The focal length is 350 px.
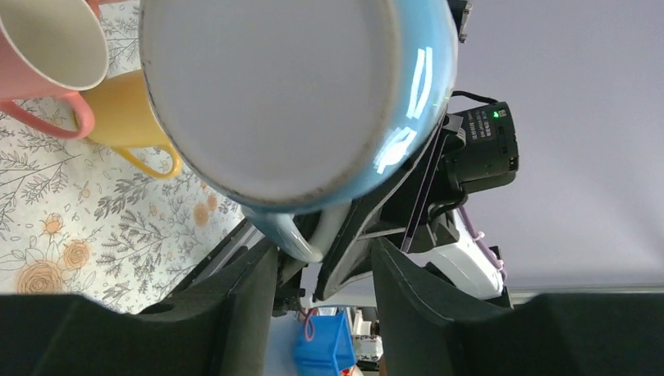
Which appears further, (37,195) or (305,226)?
(37,195)

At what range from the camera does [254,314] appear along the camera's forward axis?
93 millimetres

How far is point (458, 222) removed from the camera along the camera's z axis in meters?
0.37

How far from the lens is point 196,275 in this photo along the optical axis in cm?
54.2

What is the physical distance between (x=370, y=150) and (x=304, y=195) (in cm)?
2.1

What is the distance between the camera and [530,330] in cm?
3.6

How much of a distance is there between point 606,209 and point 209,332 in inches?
36.60

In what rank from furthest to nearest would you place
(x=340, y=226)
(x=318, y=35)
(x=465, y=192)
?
(x=465, y=192)
(x=340, y=226)
(x=318, y=35)

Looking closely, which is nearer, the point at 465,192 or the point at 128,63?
the point at 465,192

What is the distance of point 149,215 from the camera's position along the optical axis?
0.46 meters

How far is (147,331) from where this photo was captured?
0.04 meters

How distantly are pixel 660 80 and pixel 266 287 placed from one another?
874 mm

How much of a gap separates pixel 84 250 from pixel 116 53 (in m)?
0.24

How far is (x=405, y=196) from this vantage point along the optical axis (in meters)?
0.20

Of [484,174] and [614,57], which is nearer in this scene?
[484,174]

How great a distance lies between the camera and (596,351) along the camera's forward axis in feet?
0.10

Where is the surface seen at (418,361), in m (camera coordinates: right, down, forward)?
(0.017, 0.034, 0.067)

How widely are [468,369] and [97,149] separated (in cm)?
44.6

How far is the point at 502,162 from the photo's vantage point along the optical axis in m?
0.26

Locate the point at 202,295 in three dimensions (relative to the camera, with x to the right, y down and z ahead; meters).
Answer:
(-0.030, 0.025, 0.082)

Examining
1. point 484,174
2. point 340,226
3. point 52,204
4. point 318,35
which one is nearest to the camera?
point 318,35

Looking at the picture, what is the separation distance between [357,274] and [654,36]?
31.42 inches

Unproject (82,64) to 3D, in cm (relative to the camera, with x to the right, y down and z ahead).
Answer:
(-20.1, -10.0, 28.4)
